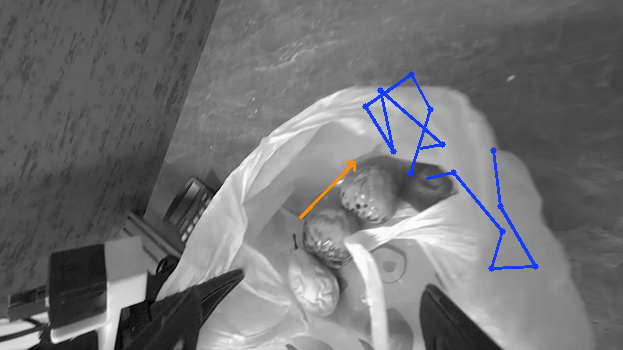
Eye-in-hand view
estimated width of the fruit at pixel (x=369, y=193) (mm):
70
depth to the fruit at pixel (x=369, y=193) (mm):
314
